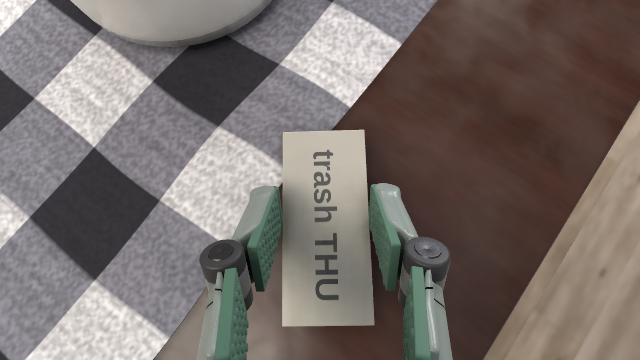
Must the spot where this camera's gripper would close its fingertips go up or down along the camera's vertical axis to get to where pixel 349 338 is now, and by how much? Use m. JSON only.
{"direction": "down", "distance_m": 0.072}

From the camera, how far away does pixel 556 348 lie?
984mm

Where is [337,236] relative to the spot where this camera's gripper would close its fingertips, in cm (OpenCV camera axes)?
(0.7, 1.0, 1.4)

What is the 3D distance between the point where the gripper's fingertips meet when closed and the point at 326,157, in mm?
38

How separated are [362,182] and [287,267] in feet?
0.191

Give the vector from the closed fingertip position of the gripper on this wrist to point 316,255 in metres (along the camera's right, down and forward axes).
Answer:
(-0.004, 0.019, 0.012)

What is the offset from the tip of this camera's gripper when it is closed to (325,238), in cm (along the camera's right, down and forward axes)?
(0.1, 1.1, 1.4)

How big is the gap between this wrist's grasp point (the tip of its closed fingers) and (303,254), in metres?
0.025

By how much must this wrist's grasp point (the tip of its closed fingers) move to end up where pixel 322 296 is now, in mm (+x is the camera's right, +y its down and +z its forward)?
(-1, 38, 8)

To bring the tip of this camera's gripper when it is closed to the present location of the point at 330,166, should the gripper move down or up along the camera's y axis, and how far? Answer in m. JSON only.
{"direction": "up", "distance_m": 0.027}

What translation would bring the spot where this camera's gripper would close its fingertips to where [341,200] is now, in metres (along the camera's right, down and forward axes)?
(0.009, -0.009, 0.017)

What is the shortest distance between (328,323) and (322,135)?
96 mm

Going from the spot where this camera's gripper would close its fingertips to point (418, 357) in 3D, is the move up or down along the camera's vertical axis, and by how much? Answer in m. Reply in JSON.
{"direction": "down", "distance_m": 0.022}

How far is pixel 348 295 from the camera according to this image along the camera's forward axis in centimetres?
14.3

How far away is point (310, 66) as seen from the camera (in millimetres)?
203

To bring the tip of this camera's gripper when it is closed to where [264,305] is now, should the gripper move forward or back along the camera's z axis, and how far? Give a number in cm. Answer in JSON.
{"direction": "forward", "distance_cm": 3.8}

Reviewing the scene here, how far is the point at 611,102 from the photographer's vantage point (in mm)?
190

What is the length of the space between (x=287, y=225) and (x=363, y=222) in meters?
0.039

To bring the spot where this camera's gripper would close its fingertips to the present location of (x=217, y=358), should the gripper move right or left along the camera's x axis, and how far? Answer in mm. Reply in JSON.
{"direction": "left", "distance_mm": 27}

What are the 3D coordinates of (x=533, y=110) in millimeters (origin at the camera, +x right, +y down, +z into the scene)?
(140, -46, 191)
